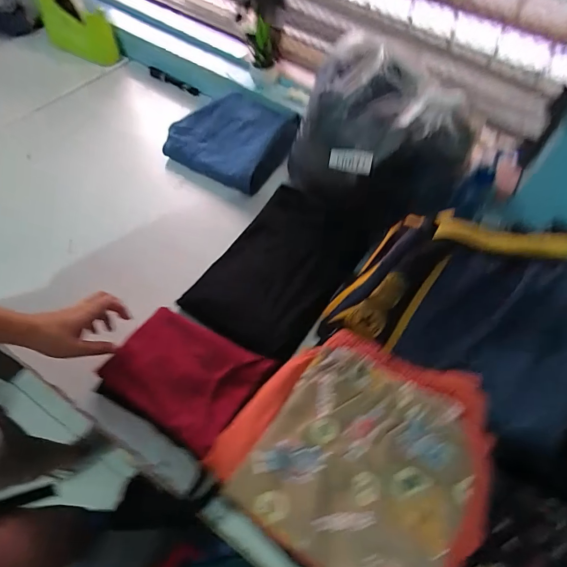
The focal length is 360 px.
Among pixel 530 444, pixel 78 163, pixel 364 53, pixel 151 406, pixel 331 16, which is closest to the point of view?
pixel 530 444

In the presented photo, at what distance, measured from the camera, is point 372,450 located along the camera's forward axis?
1.018ft

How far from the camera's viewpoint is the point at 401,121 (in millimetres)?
551

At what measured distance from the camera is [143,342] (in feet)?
1.656

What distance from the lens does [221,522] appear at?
0.417 m

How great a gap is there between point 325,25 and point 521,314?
826 mm

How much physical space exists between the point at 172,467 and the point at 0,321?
0.264m

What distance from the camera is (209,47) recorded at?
917mm

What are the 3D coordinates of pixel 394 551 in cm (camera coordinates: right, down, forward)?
(9.1, 22.3, 28.5)

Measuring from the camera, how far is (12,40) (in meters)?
0.962

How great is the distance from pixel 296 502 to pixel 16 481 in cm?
63.3

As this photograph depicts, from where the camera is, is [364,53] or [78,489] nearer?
[364,53]

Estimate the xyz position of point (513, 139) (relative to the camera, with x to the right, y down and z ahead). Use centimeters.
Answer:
(42.7, -26.1, 71.0)

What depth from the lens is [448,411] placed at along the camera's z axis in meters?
0.298

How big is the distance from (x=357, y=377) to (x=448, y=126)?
41.9 cm

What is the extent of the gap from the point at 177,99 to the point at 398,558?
3.282 feet

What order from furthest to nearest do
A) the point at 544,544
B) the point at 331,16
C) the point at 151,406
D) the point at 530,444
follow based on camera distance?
the point at 331,16, the point at 151,406, the point at 530,444, the point at 544,544

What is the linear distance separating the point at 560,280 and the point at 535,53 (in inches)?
25.32

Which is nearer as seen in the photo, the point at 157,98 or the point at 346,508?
the point at 346,508

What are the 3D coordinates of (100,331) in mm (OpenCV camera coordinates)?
(-252, 69, 493)

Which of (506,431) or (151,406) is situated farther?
(151,406)

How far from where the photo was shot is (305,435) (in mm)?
327

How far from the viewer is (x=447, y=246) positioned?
416mm
